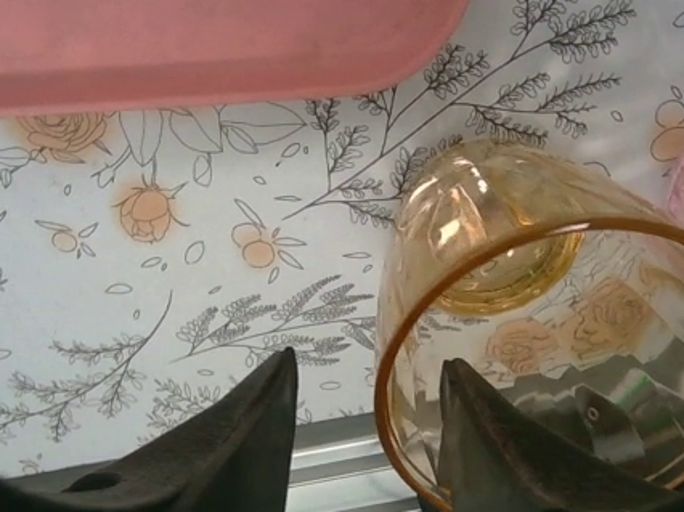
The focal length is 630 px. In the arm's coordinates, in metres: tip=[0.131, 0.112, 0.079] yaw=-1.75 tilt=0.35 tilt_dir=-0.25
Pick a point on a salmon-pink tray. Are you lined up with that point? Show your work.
Salmon-pink tray: pixel (4, 10)
Going straight down, the gripper lands at: (368, 370)
Gap right in the picture ≈ -0.098 m
Gap up in the picture ≈ 0.073 m
Picture right, in the arm's axes = (cos(yaw), sin(yaw)) = (cos(-1.75), sin(-1.75)) = (-0.178, -0.984)
Picture up, in the arm's axes = (-sin(yaw), cos(yaw)) = (0.984, -0.178)
Move = gap right × picture right + gap up × picture up = -0.098 × (-0.178, -0.984) + 0.073 × (0.984, -0.178) = (0.089, 0.083) m
New position = tip + move = (0.131, 0.112) + (0.089, 0.083) = (0.220, 0.195) m
Distance to move = √(0.089² + 0.083²) = 0.122 m
Lined up (within 0.02 m)? 0.122 ≥ 0.02, so no
